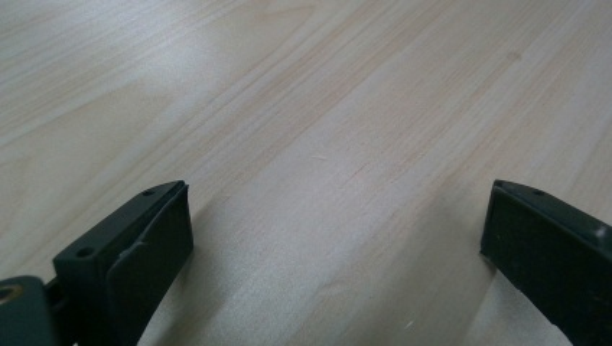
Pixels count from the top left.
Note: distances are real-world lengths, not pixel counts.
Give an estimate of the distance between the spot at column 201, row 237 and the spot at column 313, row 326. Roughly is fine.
2 inches

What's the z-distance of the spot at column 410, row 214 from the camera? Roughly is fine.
4 inches

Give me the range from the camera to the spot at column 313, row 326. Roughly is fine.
4 inches

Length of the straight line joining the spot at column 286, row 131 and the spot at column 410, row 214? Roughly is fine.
2 inches

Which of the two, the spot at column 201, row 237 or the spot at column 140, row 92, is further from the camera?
The spot at column 140, row 92

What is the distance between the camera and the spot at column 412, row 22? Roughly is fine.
6 inches

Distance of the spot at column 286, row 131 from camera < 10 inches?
Yes

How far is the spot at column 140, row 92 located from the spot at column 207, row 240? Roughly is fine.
3 inches

